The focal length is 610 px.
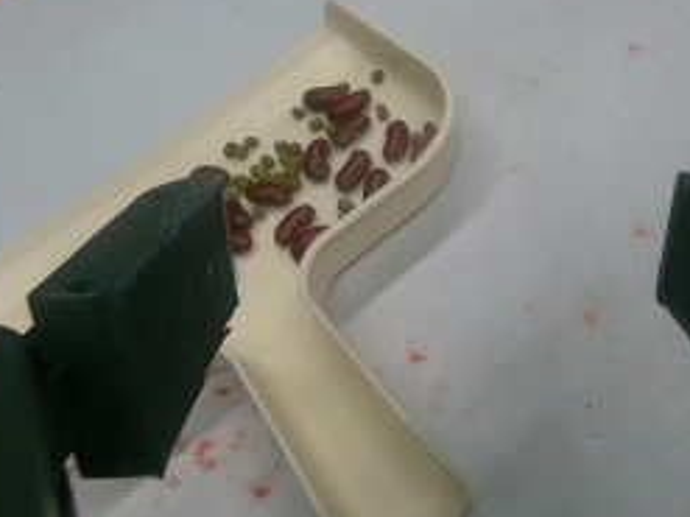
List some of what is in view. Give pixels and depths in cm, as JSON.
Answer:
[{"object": "dustpan handle", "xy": [342, 431], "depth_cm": 15.5}, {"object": "beans", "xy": [314, 160], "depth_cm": 20.2}]

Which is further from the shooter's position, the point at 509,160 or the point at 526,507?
the point at 509,160

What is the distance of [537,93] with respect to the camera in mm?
193

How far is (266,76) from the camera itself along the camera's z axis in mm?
238

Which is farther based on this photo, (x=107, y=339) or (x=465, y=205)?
(x=465, y=205)

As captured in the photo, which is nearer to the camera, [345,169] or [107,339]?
[107,339]

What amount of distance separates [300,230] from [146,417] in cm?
11.4

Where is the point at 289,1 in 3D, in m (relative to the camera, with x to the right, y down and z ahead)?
(-0.024, -0.112, 0.267)

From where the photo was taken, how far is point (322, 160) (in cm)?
20.2

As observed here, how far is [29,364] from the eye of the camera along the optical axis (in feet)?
0.245

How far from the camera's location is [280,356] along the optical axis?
17.3cm

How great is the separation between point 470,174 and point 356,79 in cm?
6.7

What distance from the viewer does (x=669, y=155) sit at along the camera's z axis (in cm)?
16.4

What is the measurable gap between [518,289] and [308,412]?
0.211 ft

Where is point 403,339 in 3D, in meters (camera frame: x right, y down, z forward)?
(0.016, 0.022, 0.163)

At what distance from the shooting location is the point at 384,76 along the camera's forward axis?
8.60 inches

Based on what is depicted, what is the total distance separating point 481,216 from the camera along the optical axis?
175 mm

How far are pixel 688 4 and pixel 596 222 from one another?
0.094 meters
